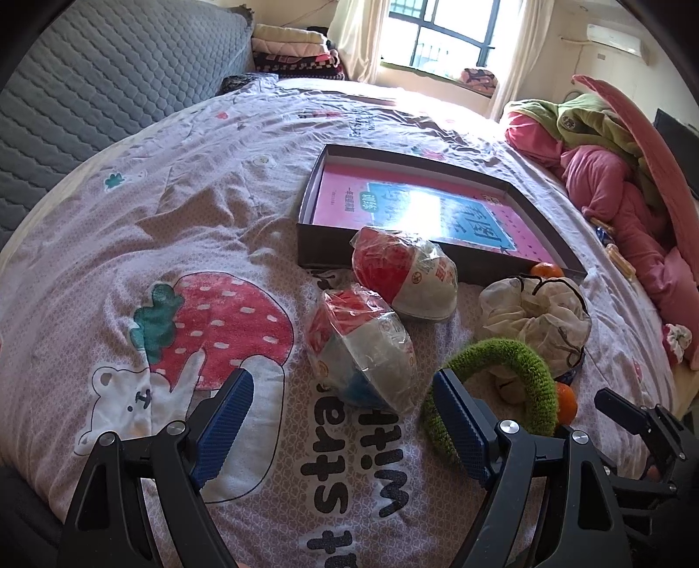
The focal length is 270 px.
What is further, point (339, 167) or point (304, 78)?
point (304, 78)

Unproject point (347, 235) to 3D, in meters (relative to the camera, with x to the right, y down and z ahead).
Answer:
(0.001, -0.046, 0.190)

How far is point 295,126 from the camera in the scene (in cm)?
43.7

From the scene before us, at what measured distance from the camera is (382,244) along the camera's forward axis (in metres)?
0.152

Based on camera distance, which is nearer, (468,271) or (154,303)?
(154,303)

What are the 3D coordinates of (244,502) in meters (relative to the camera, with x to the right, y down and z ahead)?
(-0.048, 0.097, 0.096)

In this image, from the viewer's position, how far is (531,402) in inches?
3.80

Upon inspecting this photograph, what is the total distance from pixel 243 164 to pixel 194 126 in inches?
12.15

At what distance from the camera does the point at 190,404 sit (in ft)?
0.393

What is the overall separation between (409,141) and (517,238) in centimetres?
32.4

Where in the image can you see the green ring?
(503, 376)

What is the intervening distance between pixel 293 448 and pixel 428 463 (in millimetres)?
72

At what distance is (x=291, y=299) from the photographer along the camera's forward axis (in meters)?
0.174

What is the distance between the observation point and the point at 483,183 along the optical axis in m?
0.361

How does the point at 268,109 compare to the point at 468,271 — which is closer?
the point at 468,271

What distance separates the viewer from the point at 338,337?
0.118 m

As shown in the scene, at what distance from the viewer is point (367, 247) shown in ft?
0.512

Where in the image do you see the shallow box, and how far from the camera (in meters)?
(480, 260), 0.198 meters

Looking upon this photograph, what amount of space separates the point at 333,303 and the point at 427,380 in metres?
0.077
